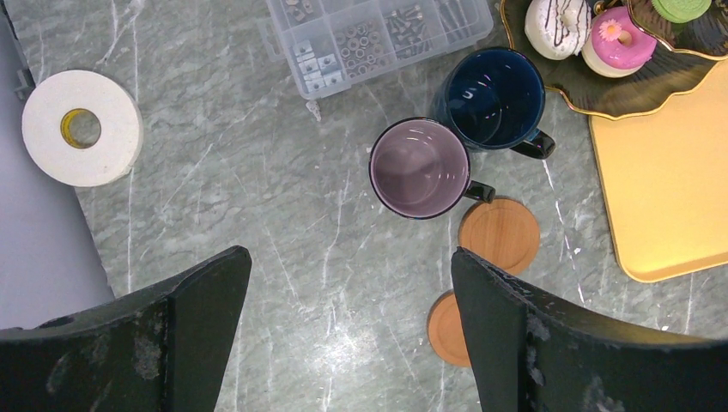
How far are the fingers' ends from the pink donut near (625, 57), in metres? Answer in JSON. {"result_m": 0.386}
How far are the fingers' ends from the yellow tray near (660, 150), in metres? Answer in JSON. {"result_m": 0.438}
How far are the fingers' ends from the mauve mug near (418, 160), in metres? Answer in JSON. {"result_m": 0.274}
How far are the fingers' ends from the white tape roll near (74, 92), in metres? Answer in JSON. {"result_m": 0.403}
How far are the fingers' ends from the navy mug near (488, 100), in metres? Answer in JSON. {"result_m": 0.315}
